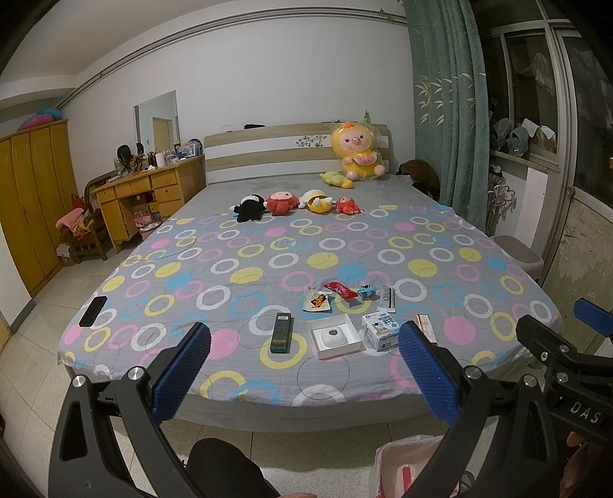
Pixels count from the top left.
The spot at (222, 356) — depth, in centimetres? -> About 47.5 cm
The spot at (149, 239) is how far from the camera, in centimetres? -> About 108.6 cm
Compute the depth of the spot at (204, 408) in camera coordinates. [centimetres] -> About 40.7 cm
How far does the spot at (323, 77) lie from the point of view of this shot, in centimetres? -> About 173.1 cm
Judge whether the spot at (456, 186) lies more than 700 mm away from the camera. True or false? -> True
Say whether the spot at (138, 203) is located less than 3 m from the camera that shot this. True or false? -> True
